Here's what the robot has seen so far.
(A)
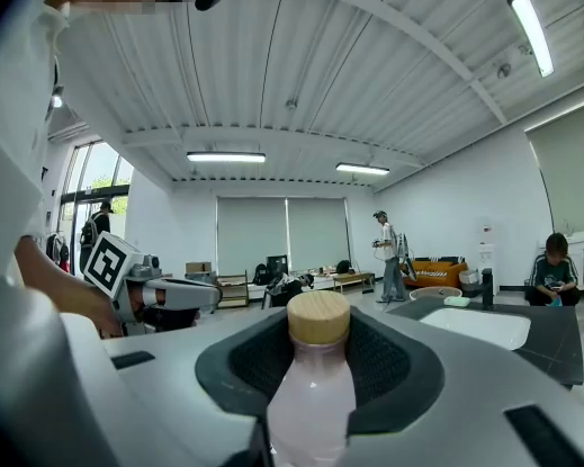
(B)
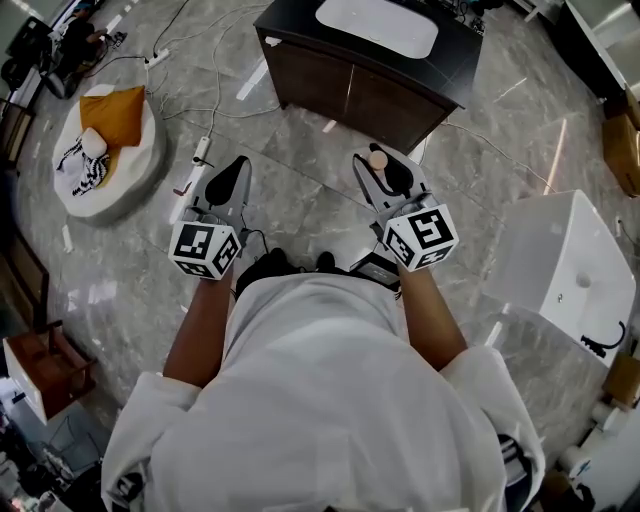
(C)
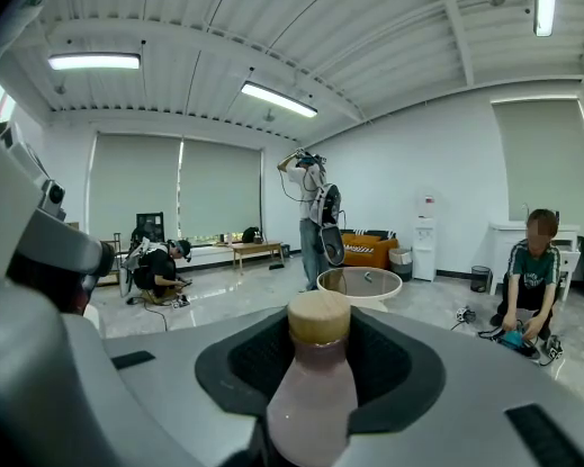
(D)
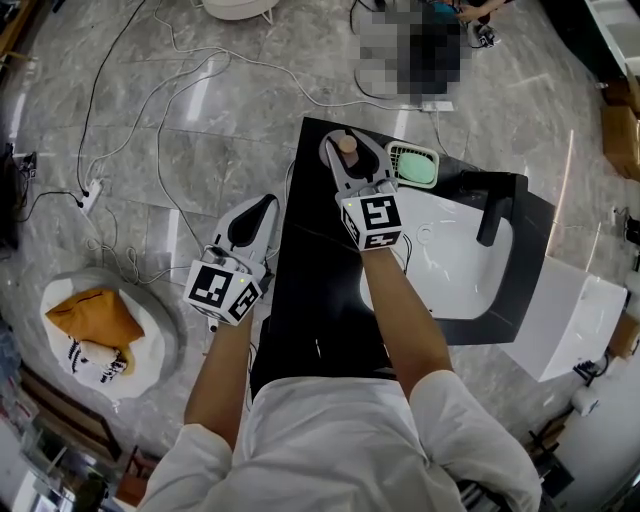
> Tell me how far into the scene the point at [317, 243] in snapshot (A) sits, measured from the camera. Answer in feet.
15.3 ft.
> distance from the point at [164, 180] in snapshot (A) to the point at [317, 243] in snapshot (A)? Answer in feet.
13.6 ft.
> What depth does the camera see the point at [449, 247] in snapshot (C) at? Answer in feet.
5.9 ft.
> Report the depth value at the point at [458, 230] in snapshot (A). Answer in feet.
7.9 ft.
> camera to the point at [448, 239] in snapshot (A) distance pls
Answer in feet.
8.8 ft.
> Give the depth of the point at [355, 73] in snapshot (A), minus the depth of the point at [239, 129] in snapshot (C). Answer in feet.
-6.7 ft.
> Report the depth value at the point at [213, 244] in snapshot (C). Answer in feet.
11.6 ft.
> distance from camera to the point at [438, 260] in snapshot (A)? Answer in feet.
9.3 ft.
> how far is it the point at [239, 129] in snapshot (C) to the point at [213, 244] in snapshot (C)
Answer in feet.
8.3 ft.
